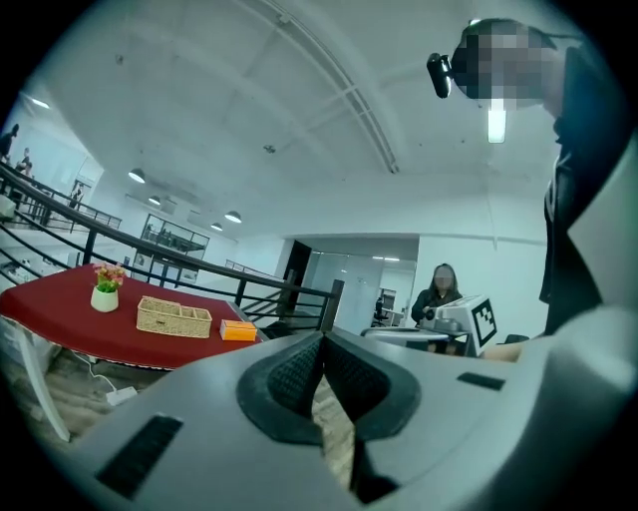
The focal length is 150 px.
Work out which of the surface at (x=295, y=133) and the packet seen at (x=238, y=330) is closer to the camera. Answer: The packet seen at (x=238, y=330), by the look of it.
